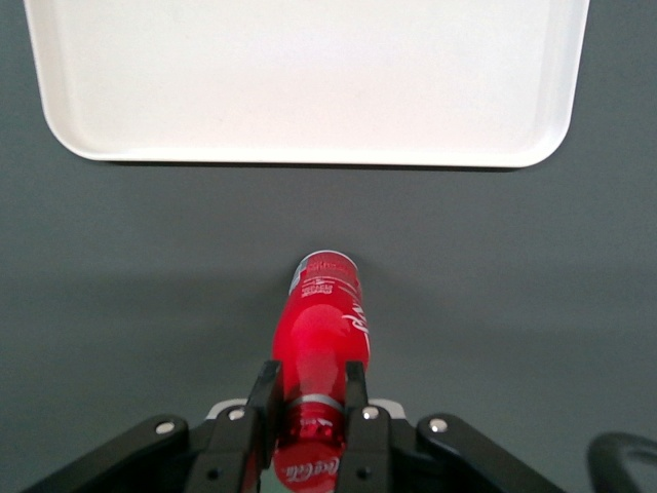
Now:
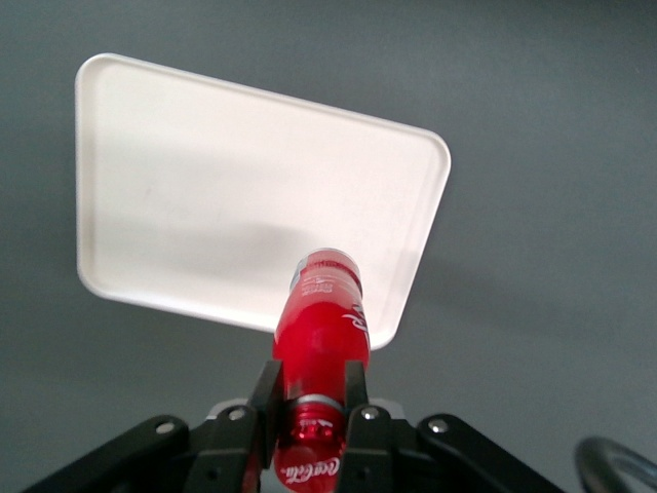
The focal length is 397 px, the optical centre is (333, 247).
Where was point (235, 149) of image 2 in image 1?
out of view
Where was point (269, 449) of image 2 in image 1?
on the gripper
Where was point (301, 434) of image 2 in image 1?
moved
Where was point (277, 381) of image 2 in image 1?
on the gripper
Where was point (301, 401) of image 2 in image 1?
moved
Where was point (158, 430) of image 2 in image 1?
on the gripper
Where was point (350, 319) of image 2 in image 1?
moved
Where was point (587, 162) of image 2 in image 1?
out of view
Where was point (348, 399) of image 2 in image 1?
on the gripper
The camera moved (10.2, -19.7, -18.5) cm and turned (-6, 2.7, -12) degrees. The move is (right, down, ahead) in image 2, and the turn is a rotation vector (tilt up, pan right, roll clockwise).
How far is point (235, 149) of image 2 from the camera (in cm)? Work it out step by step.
Match in image 1: out of view, so can't triangulate
Depth ≈ 40.1 cm
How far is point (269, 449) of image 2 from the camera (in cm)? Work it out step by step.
Match in image 1: it moves with the camera, so can't triangulate
Depth ≈ 12.8 cm
